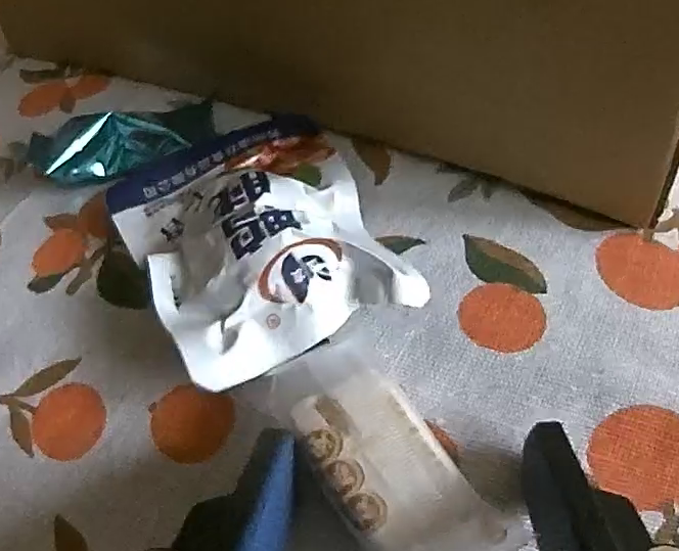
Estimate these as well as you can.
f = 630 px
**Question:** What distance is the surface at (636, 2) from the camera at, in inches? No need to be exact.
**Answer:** 4 in

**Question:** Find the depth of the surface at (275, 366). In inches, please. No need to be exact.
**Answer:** 5 in

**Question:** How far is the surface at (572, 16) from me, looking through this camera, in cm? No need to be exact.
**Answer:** 12 cm

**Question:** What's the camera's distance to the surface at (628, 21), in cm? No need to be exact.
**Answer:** 12 cm

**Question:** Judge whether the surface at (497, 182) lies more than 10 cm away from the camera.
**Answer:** yep

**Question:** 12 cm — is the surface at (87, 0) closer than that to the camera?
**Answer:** nope

